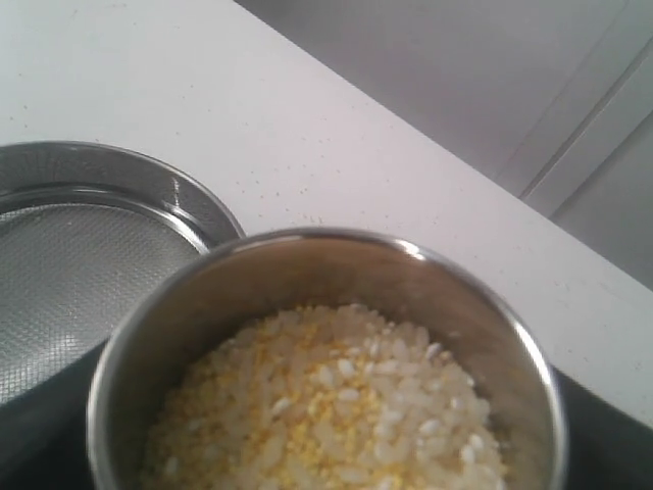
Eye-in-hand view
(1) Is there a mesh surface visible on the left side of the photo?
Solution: Yes, there is.
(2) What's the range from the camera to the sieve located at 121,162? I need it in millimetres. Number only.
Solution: 326
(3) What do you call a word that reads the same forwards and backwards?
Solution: A word that reads the same in both directions is called a palindrome.
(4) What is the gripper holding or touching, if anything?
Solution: It seems to be holding a shiny metal container between its dark fingers.
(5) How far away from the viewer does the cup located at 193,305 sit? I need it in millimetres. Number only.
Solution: 90
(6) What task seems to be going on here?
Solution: Sifting or pouring grains
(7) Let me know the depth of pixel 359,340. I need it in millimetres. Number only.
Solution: 100
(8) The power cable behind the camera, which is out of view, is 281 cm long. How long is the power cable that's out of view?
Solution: 281 cm
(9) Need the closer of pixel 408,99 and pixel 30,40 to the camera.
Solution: pixel 30,40
